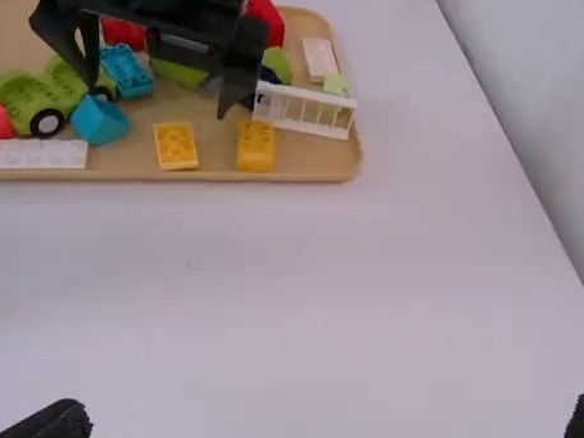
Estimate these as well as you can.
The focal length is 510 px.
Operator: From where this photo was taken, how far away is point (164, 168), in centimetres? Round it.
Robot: About 44 cm from the camera.
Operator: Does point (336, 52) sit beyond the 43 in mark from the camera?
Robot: nope
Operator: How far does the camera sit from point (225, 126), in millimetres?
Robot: The camera is 495 mm from point (225, 126).
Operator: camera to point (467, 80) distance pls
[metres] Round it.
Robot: I'd say 0.61 m.
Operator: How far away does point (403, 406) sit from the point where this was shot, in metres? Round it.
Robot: Depth: 0.36 m.
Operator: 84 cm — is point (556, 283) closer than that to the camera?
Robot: yep
